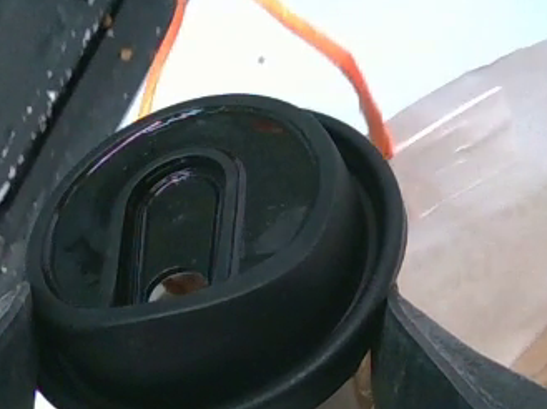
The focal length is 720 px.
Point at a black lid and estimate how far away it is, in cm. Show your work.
Position in the image: (211, 243)
Opposite edges: (34, 292), (399, 253)
Size in pixels = sqrt((399 - 34)^2 + (292 - 253)^2) = 367 px
Actual size ≈ 7.1 cm
Depth = focal length * actual size / size in pixels = 720 * 7.1 / 367 = 13.9 cm
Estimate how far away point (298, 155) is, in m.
0.145
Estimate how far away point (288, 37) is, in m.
0.407
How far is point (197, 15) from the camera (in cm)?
39.1
